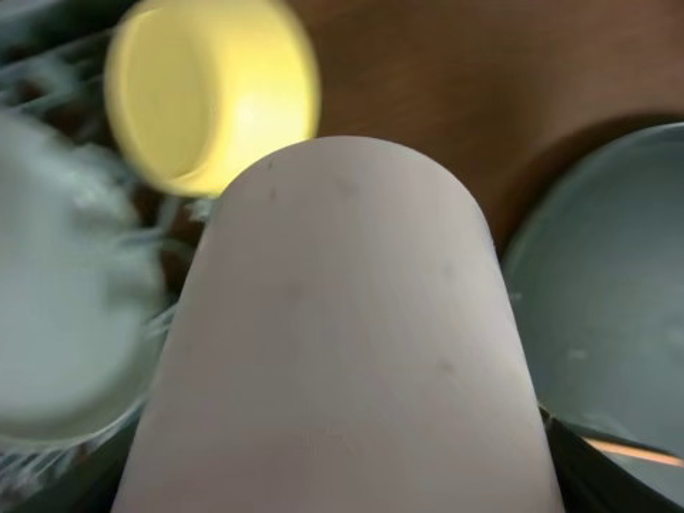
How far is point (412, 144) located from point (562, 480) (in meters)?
0.329

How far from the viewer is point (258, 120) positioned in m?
0.224

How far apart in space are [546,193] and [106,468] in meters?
0.382

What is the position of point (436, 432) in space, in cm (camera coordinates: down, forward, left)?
(2.3, 6.1, -1.3)

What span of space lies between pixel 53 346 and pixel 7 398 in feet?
0.139

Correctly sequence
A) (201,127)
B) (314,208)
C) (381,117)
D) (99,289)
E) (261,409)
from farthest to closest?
(381,117) → (99,289) → (201,127) → (314,208) → (261,409)

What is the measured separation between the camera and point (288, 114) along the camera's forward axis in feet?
0.768

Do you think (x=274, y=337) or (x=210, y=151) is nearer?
(x=274, y=337)

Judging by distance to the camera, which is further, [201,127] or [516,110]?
[516,110]

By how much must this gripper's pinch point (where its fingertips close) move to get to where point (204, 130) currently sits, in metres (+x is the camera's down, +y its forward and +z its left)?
(-0.094, 0.127, 0.066)

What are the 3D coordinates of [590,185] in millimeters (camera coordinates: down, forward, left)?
(-59, 381, -207)

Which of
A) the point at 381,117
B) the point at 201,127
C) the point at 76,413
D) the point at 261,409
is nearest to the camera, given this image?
the point at 261,409

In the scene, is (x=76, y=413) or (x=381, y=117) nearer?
(x=76, y=413)

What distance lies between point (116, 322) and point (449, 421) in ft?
0.959

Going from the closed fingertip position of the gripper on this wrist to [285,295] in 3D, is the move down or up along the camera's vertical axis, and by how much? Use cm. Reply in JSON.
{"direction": "up", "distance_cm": 2.8}

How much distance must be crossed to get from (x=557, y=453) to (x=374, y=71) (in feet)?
1.130

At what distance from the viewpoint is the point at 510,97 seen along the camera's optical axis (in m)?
0.375

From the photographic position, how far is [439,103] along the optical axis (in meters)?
0.370

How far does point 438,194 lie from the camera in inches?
3.75

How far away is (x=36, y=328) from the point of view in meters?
0.253

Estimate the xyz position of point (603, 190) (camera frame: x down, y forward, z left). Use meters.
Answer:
(-0.055, 0.382, -0.218)

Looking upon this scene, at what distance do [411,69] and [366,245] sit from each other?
0.328 metres

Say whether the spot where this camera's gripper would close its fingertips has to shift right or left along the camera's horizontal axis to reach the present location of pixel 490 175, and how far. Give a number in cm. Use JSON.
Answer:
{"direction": "right", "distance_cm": 12.2}

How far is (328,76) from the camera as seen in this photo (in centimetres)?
36.2

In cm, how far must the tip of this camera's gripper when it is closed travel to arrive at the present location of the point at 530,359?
33.7

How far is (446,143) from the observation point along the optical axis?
1.223ft

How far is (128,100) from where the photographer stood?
249mm
